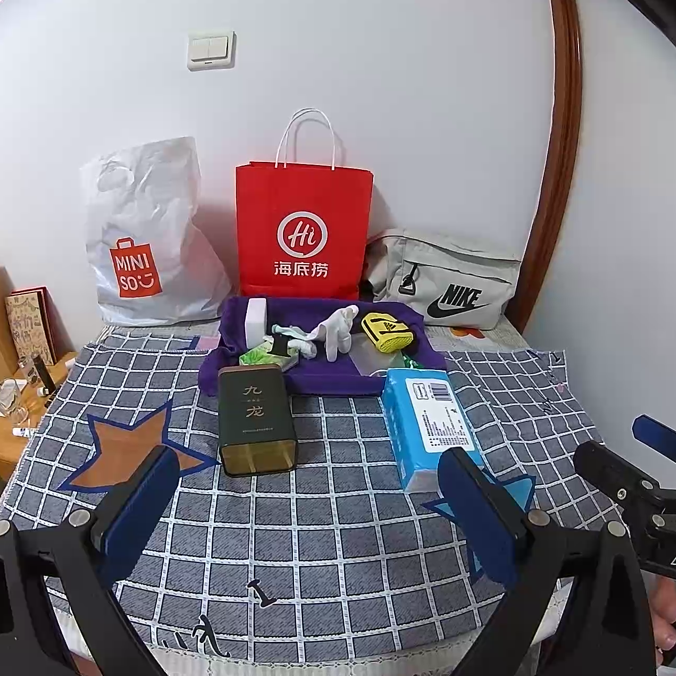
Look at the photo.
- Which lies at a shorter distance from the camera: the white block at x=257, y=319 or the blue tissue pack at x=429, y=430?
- The blue tissue pack is closest.
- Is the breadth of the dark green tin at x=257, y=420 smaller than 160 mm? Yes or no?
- yes
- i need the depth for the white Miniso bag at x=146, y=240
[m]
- I'd say 0.419 m.
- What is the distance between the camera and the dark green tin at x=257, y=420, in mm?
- The depth is 328 mm.
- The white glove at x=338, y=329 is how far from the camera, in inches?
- Somewhere near 18.7 in.
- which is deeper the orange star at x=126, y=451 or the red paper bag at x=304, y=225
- The red paper bag, it's more distant.
